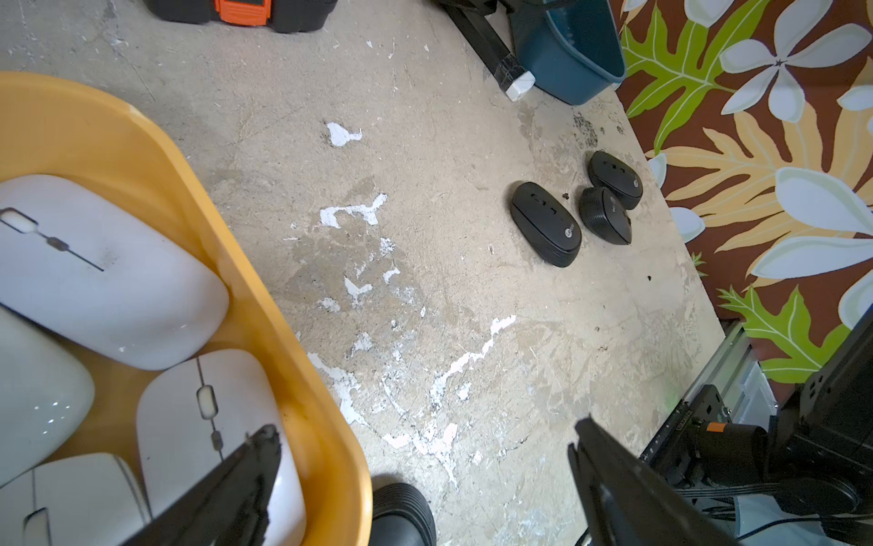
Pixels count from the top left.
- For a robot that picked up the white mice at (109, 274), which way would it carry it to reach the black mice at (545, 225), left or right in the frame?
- right
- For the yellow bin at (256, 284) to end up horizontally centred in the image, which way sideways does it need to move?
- right
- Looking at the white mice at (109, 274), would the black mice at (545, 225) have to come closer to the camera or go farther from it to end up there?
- closer
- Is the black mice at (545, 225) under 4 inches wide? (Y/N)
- Y
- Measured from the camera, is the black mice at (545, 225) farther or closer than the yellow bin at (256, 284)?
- farther
